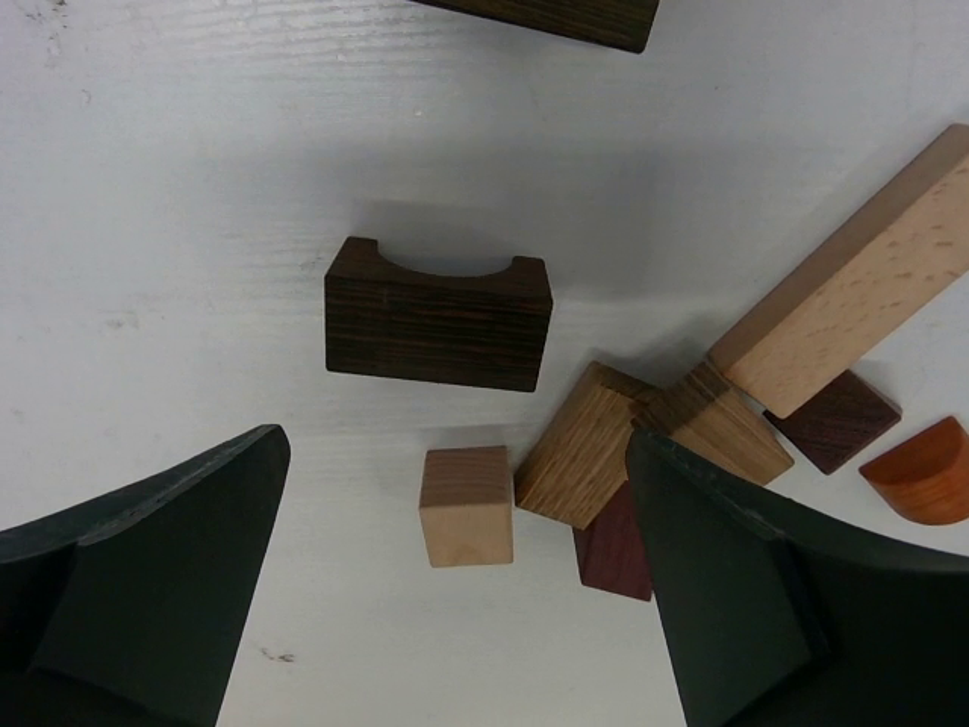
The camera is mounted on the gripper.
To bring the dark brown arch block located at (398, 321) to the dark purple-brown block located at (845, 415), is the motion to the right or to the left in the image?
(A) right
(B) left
A

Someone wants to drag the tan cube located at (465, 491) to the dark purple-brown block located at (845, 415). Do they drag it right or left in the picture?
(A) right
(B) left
A

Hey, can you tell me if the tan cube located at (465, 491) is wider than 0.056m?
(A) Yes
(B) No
B

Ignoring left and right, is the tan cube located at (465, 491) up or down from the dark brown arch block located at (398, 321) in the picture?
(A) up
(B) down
B

